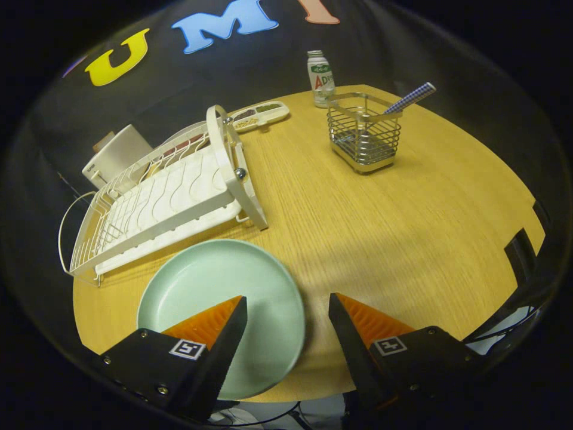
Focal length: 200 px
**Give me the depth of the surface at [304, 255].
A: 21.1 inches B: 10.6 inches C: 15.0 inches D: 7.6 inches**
D: 7.6 inches

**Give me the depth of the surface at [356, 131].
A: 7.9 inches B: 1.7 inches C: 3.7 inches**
A: 7.9 inches

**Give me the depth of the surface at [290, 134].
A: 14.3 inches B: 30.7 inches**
A: 14.3 inches

